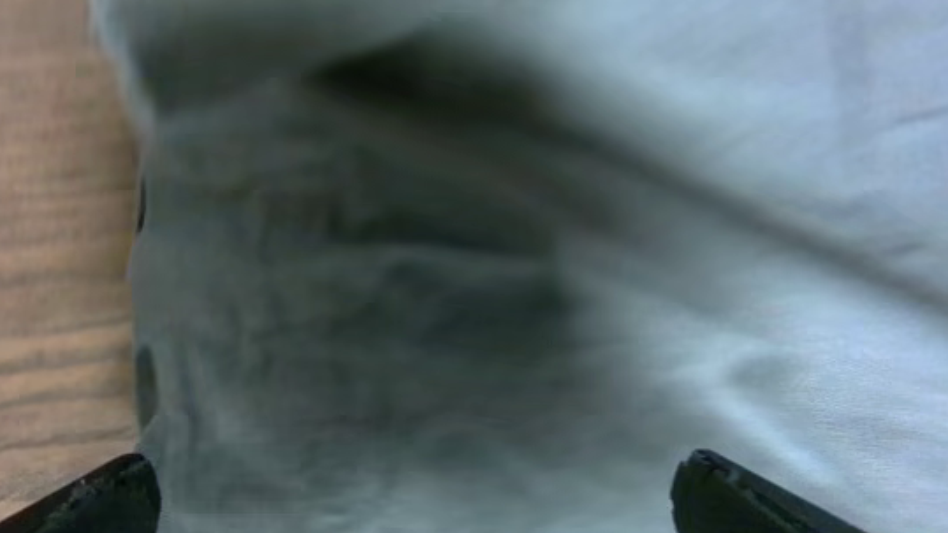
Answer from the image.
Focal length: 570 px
On the wrist cam picture, the grey cloth @ (556, 245) is away from where the fingers aim, vertically, by 12 millimetres up.
For the fingers to line up with the grey cloth @ (556, 245), the hand should shift 39 millimetres to the right.
Moving straight along its axis, the tool tip reaches the level of the grey cloth @ (556, 245) after 75 millimetres.
